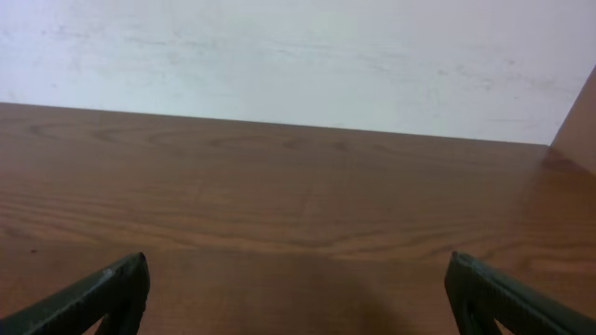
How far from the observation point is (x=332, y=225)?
1.211 ft

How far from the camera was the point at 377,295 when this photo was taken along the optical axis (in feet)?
0.944

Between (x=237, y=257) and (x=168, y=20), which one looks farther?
(x=168, y=20)

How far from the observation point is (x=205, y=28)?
531 mm

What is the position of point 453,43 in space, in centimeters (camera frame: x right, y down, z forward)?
(28.6, -22.2, 54.1)

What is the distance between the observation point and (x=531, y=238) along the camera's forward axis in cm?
37.8

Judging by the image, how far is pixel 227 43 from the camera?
543mm

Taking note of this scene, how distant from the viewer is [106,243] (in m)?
0.314

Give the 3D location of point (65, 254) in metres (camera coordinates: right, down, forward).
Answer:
(-0.229, 0.088, 0.298)

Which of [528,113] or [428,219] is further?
[528,113]

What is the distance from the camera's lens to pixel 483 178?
49.8 centimetres

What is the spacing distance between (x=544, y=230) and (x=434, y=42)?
0.349 m

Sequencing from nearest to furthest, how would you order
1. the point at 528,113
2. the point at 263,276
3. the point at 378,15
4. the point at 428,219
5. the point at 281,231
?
the point at 263,276 < the point at 281,231 < the point at 428,219 < the point at 378,15 < the point at 528,113

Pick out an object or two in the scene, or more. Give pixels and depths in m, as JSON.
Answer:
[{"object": "white wall", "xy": [298, 56], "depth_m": 0.554}]

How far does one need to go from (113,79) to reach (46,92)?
5.70 inches

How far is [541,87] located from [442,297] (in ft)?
1.703

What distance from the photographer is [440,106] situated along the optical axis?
598 mm

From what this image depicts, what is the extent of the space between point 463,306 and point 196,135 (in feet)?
1.711
